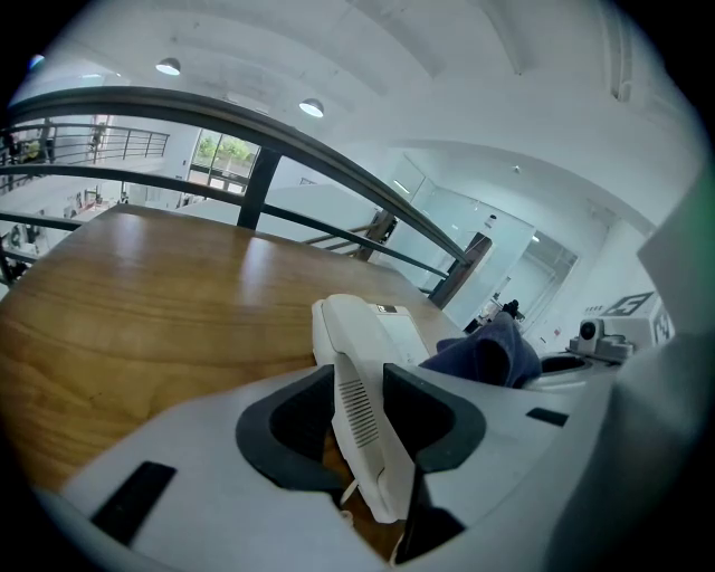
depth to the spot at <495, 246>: 3.5 meters.
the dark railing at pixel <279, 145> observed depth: 0.4 meters.
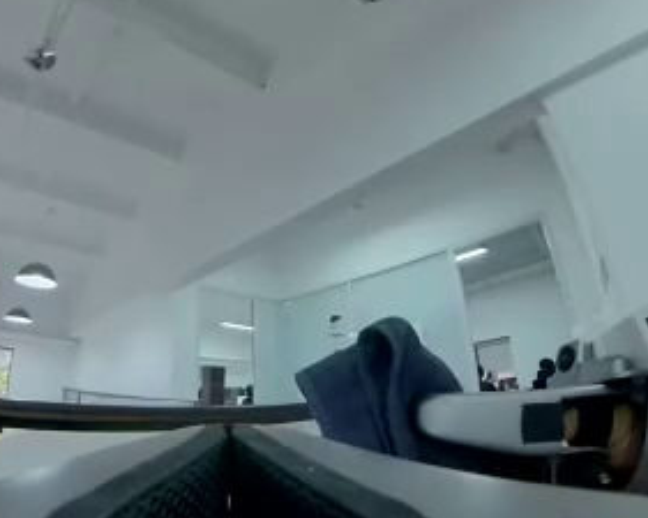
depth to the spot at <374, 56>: 2.9 meters.
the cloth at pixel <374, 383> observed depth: 0.2 meters.
